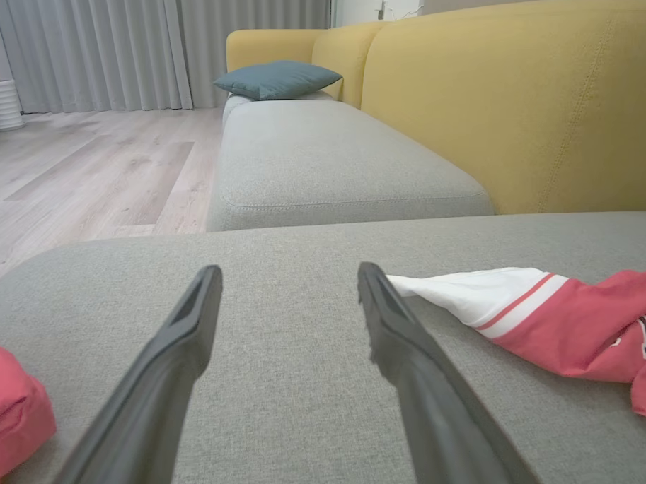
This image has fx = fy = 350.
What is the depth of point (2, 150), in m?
2.19
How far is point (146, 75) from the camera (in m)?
3.33
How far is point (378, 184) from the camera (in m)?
0.66
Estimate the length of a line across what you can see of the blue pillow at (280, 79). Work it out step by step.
Actual span: about 65.4 cm
Edges: (214, 83), (341, 77)
Span in the image = sqrt((341 - 214)^2 + (83 - 77)^2) = 127 px
